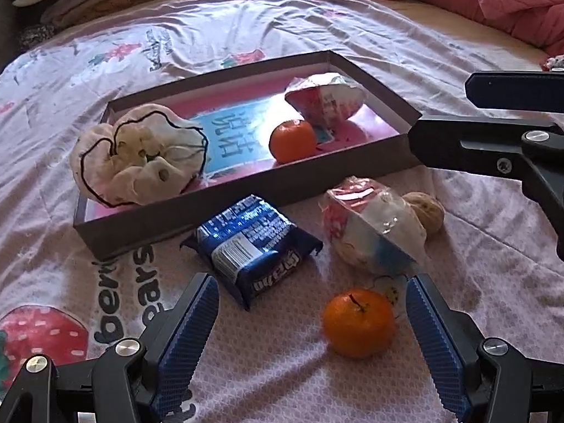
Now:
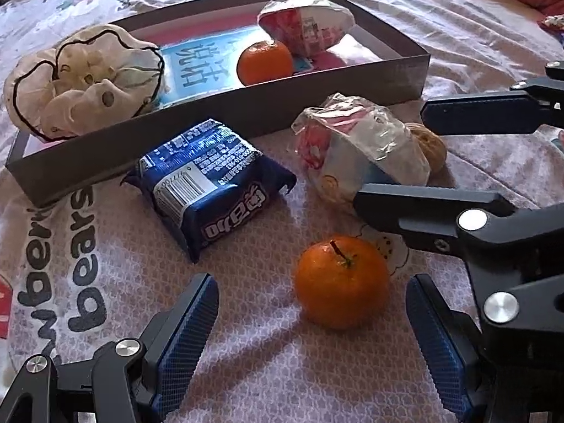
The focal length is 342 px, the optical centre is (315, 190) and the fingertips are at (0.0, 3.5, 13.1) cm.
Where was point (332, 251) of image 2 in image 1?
[350, 301]
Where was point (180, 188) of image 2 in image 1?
[233, 254]
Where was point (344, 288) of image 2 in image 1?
[359, 328]
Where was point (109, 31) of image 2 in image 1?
[157, 111]
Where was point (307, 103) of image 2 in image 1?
[330, 180]
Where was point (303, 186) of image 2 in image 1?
[328, 248]
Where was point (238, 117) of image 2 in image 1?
[272, 188]
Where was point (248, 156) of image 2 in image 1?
[285, 228]
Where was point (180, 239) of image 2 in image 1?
[234, 292]
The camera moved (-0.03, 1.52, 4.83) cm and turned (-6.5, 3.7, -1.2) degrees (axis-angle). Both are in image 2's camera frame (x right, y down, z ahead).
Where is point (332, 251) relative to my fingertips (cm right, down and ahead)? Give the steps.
Match in image 1: (350, 301)
Lens distortion: small
Corrected for the turn = (350, 301) rotated by (6.5, -3.7, 1.2) degrees = (325, 260)
Parallax in y = 260 − 251 = 9 px, too small to triangulate
Depth by eye ≈ 13.1 cm
Right of the camera = (x − centre x) × depth / focal length = (332 − 315) × 13.1 / 342 = 0.7 cm
Down from the camera = (y − centre y) × depth / focal length = (251 − 190) × 13.1 / 342 = 2.3 cm
Offset = (right, down, depth) − fingertips = (0.7, 2.3, 13.1) − (0.0, 3.5, 13.1) = (0.7, -1.2, 0.0) cm
Between the fingers? maybe
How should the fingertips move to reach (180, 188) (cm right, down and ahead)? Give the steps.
Match in image 1: (233, 254)
Lens distortion: too large to triangulate
Depth by eye ≈ 14.4 cm
Right of the camera ≈ -6.0 cm
Down from the camera ≈ -0.1 cm
Offset = (right, down, depth) − fingertips = (-6.0, -0.1, 14.4) − (0.0, 3.5, 13.1) = (-6.0, -3.6, 1.3) cm
Between the fingers? no
